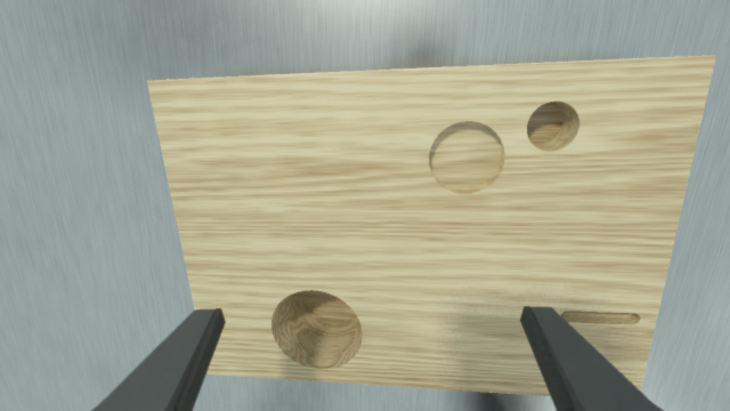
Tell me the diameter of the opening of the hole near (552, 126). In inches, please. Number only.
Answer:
0.7
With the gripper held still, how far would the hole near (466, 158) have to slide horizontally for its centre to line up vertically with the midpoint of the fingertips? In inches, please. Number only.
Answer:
1.8
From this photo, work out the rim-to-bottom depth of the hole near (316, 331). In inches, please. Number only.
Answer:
1.5
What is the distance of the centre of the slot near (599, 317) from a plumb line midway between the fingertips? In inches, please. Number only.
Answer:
3.5
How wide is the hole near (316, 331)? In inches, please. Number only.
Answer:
1.6
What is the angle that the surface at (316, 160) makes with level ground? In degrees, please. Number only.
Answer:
0
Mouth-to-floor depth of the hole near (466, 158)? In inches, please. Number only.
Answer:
0.3
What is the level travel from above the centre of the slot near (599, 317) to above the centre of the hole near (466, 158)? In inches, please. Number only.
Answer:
3.3
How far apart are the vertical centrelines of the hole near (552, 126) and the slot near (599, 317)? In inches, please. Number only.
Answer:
3.1
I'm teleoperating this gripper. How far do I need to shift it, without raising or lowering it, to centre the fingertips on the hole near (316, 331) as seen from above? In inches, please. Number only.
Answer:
2.0
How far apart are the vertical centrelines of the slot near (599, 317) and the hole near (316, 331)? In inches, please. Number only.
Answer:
4.5
